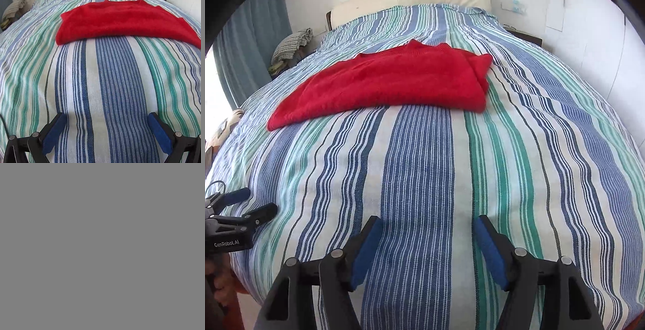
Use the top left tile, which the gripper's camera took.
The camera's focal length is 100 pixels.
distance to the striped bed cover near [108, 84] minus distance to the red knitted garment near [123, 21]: -54 mm.
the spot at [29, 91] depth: 108 mm.
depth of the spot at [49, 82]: 112 mm.
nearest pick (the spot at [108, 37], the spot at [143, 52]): The spot at [143, 52].
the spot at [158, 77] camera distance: 105 mm.
